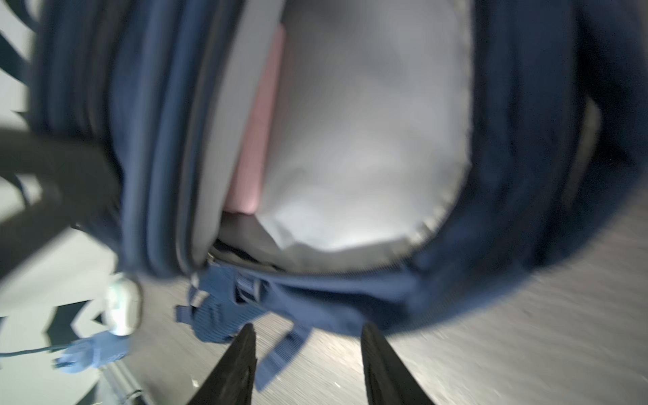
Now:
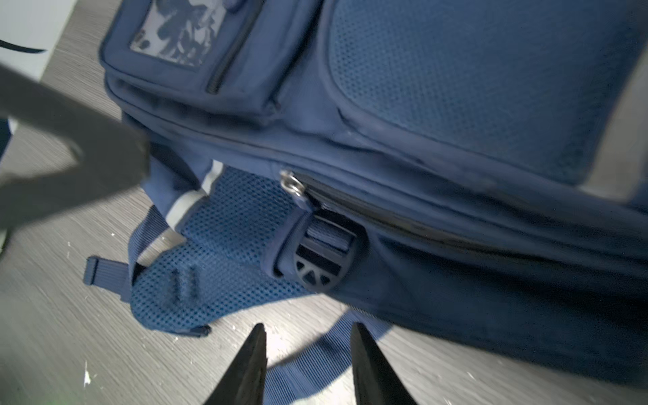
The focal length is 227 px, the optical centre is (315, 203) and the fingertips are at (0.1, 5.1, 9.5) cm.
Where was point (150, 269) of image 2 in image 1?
[199, 308]
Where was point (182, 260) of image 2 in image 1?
[212, 302]
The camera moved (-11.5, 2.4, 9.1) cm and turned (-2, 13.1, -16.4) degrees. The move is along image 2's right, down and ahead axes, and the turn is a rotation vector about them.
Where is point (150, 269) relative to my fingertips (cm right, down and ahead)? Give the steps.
Same point in image 1: (199, 308)
Lens distortion: small, but non-square pixels can throw off triangulation
Depth: about 17.4 cm
Right of the camera: about -12.7 cm
Down from the camera: about 4.7 cm
Offset = (right, down, depth) - fingertips = (-12.7, 4.7, 17.4) - (0.1, 5.1, 9.5) = (-12.8, -0.4, 7.9) cm
Between the fingers? no
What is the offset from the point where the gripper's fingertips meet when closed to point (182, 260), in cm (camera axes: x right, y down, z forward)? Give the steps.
Same point in image 1: (212, 302)
Lens distortion: small, but non-square pixels can throw off triangulation
Depth: about 17.3 cm
Right of the camera: about -10.1 cm
Down from the camera: about 4.1 cm
Offset = (right, down, depth) - fingertips = (-10.1, 4.1, 17.3) - (0.1, 5.1, 9.5) = (-10.2, -1.0, 7.8) cm
Between the fingers? no
